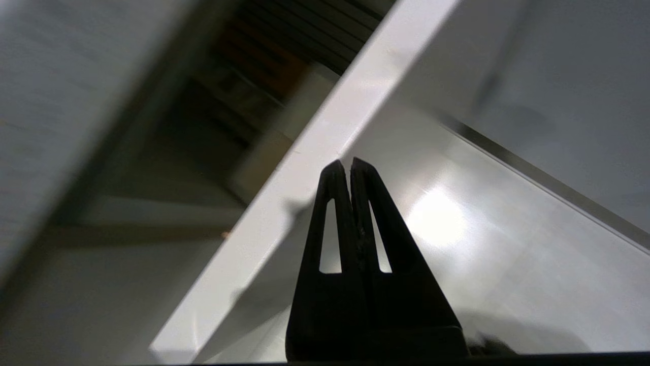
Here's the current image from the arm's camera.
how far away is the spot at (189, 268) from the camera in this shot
11.9 in.
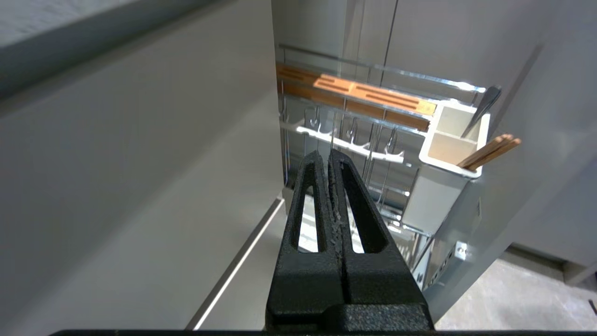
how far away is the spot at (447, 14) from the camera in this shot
22.1 in.
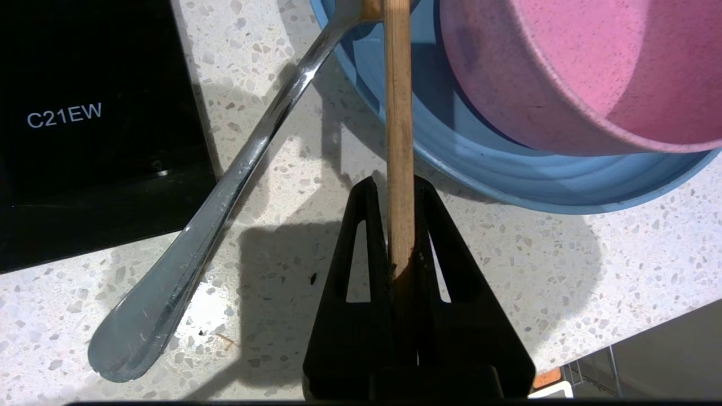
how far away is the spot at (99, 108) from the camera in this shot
4.8 in.
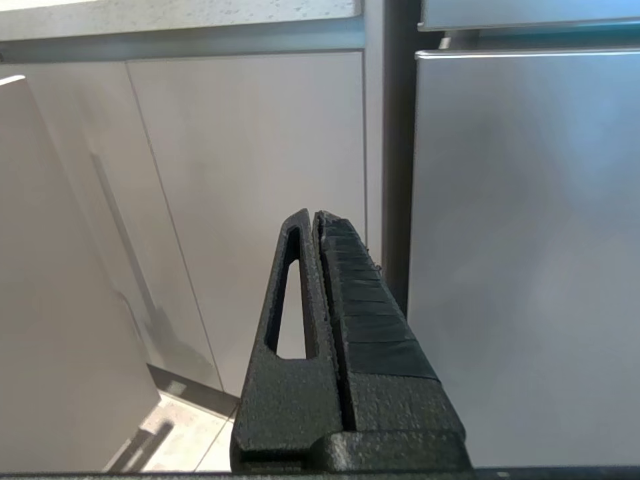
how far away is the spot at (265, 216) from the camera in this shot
22.2 in.
